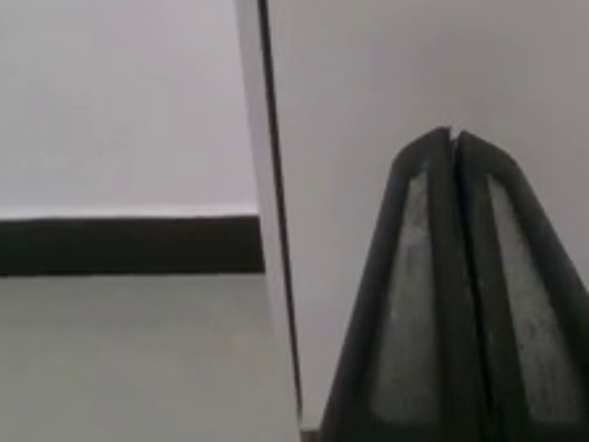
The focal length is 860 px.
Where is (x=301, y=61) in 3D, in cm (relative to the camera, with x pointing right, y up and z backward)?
(0.3, 6.3, -33.8)

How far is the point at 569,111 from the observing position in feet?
1.165

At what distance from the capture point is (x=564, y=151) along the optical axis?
37.0 cm

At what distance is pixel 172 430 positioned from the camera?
701 millimetres

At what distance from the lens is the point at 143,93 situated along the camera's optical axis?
0.688m

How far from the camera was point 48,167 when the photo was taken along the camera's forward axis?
0.743 m

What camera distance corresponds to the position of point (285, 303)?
17.14 inches

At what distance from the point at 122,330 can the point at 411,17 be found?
51.6 cm

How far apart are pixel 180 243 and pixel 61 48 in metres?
0.205

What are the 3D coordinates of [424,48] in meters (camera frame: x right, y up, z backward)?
(0.052, 0.068, -0.335)

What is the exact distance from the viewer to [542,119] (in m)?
0.358

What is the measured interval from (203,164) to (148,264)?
122mm

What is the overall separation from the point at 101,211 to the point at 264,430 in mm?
239

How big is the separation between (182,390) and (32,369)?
0.423 ft

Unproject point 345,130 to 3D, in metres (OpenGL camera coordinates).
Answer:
(0.022, 0.038, -0.361)

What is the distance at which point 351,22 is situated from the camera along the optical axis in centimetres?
32.6

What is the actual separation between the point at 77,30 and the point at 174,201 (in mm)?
176

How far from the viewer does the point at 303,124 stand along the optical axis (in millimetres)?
360
